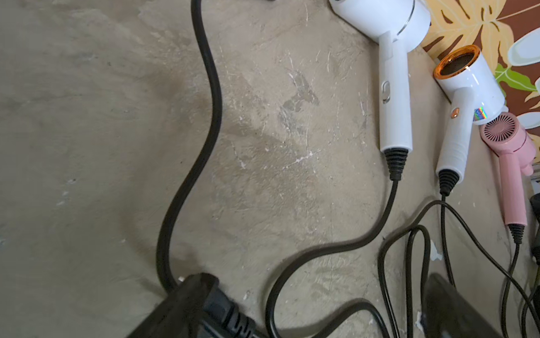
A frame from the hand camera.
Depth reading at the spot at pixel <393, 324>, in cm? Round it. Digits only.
24
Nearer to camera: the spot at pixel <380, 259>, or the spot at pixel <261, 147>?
spot at pixel <261, 147>
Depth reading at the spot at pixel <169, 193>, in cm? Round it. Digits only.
17
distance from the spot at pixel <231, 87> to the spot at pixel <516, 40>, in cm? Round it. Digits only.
54
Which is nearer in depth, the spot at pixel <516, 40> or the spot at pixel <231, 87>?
spot at pixel <231, 87>
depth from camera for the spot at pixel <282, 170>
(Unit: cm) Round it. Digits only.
21
